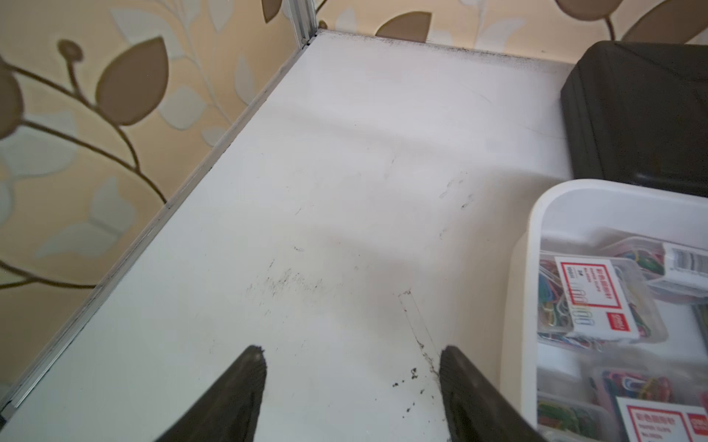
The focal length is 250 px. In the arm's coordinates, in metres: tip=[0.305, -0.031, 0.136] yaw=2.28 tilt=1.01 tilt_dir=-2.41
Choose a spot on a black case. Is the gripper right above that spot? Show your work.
Black case: at (635, 89)
Going straight down, the gripper lands at: (360, 370)
Error right in the image ≈ 0.265 m
Error up in the image ≈ 0.212 m
Image right, in the arm's axes = (cos(yaw), sin(yaw)) = (cos(2.28), sin(2.28)) = (-0.651, 0.759)
Image up, in the arm's axes = (-sin(yaw), cos(yaw)) = (-0.759, -0.651)
Move = error right · image right + error up · image up = 0.265 · (-0.651, 0.759) + 0.212 · (-0.759, -0.651) = (-0.333, 0.063) m
Goal = tip + move = (0.305, -0.031) + (-0.333, 0.063) = (-0.028, 0.032) m
Distance to move = √((-0.333)² + 0.063²) = 0.339 m
Lined up (within 0.02 m)? 0.339 ≥ 0.02, so no
